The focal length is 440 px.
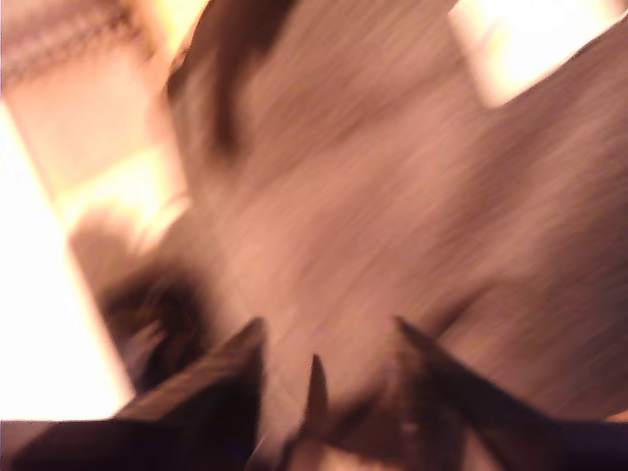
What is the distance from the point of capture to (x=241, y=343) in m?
0.111

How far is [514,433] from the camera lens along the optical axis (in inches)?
2.47

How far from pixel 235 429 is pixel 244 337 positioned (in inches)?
0.90

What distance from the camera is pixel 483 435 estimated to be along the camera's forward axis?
0.235ft

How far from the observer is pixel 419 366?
100 millimetres

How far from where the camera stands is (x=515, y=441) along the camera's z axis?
62 millimetres

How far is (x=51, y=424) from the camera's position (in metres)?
0.057

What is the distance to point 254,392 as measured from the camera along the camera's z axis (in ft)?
0.371

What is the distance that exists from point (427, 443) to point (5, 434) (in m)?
0.078

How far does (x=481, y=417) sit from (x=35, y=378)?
324 mm

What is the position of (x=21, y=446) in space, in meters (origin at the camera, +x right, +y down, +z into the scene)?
(-0.036, 0.025, 0.053)

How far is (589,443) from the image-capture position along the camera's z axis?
5.3 cm

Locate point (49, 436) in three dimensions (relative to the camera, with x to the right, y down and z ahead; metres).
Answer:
(-0.033, 0.024, 0.055)

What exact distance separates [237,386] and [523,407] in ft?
0.189

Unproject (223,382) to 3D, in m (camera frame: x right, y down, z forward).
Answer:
(-0.020, 0.029, 0.091)

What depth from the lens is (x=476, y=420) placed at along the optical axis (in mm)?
77

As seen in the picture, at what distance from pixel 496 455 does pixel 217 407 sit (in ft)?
0.164
